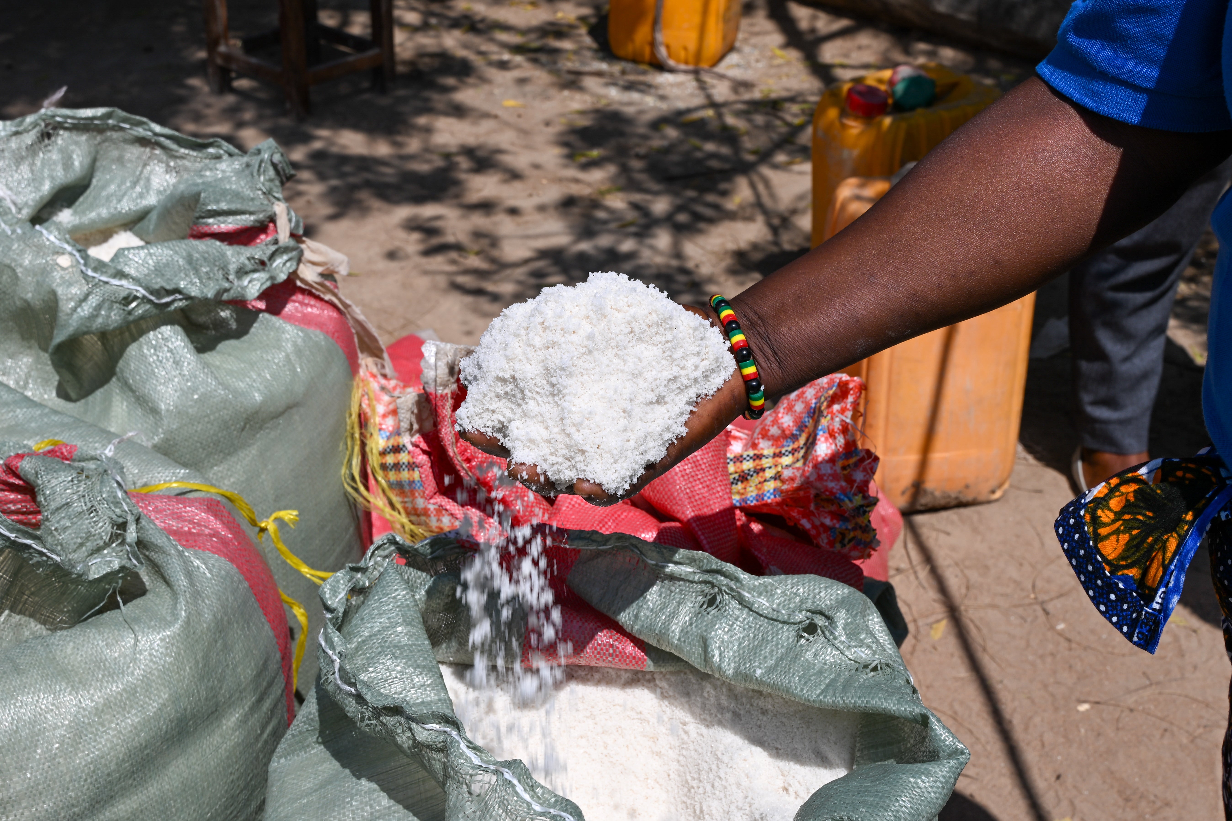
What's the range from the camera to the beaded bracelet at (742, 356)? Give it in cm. 80.8 cm
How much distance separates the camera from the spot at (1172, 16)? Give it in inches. 28.7 in
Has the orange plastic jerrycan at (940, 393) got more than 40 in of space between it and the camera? yes
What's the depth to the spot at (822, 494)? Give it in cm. 102.3 cm
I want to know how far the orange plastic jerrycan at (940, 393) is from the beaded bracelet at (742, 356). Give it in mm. 610 mm
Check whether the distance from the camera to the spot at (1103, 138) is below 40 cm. no
